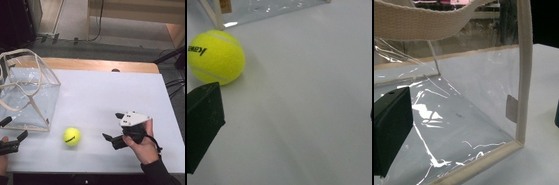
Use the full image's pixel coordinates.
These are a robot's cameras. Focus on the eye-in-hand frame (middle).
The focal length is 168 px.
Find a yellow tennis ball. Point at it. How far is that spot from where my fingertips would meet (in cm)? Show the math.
Where the fingertips would meet: pixel (298, 102), depth ≈ 11.2 cm
Yellow tennis ball: pixel (215, 56), depth ≈ 18.3 cm
Ahead = object depth - fingertip depth = 18.3 - 11.2 = 7.1 cm
Right of the fingertips ≈ -8.5 cm
Down from the fingertips ≈ -4.6 cm
Straight-line distance = sqrt(ahead^2 + right^2 + down^2) = sqrt(7.1^2 + (-8.5)^2 + (-4.6)^2) = 12.0 cm
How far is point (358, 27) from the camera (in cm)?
32.8
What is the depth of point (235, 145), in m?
0.186
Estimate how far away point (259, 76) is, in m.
0.241
